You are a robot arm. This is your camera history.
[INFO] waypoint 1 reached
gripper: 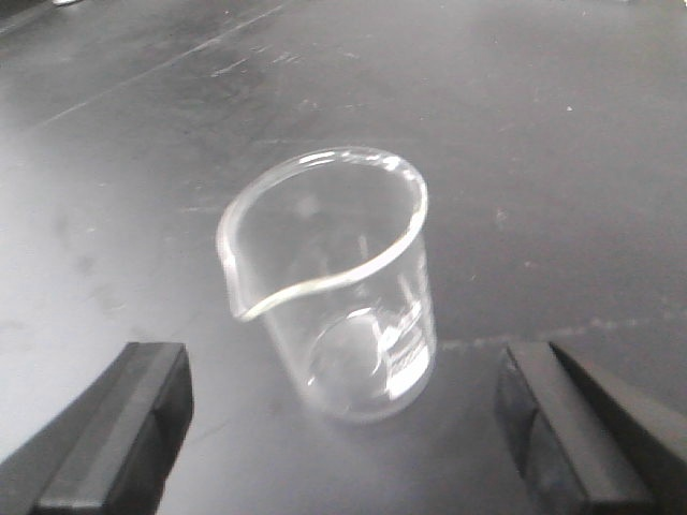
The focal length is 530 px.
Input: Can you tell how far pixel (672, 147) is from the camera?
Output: Pixel (672, 147) sits about 23.9 centimeters away.
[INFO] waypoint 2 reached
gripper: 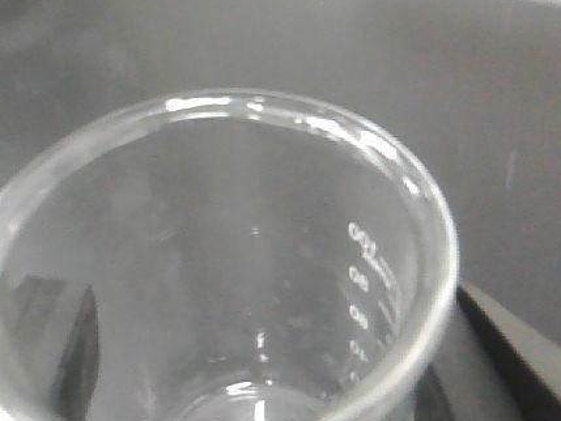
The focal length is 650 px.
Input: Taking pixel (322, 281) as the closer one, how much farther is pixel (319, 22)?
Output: About 23.8 centimeters.
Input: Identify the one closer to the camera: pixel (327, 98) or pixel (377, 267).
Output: Pixel (377, 267) is the nearer one.
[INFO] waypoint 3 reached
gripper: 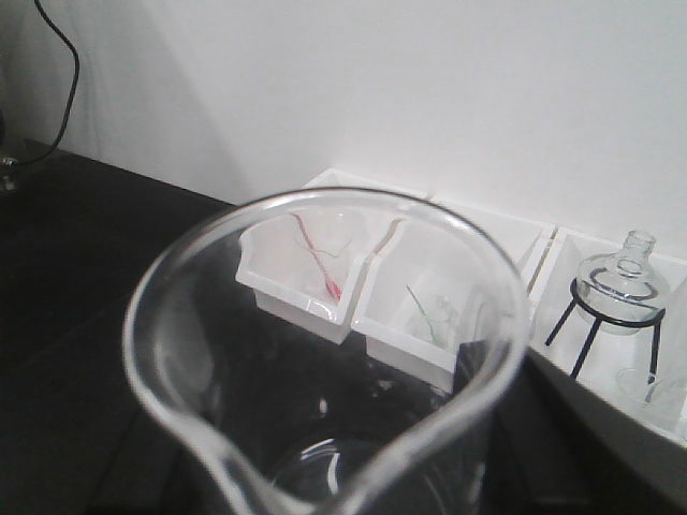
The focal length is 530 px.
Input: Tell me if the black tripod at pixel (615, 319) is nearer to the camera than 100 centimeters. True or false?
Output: True.
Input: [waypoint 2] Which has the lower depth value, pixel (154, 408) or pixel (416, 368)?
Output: Pixel (416, 368) is nearer.
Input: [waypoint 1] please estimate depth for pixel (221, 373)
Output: Approximately 19.7 centimeters.
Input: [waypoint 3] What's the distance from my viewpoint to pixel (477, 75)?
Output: About 61.7 centimeters from the camera.
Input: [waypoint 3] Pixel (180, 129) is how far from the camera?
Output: It's 88.9 centimeters away.
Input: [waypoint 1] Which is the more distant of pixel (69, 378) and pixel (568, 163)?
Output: I'd go with pixel (568, 163).
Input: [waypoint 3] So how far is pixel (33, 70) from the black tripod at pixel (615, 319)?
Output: Best guess: 106.5 centimeters.
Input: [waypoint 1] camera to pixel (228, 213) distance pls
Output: I'd estimate 26.8 centimeters.
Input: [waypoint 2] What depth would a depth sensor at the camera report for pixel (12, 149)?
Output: Close to 31.7 centimeters.
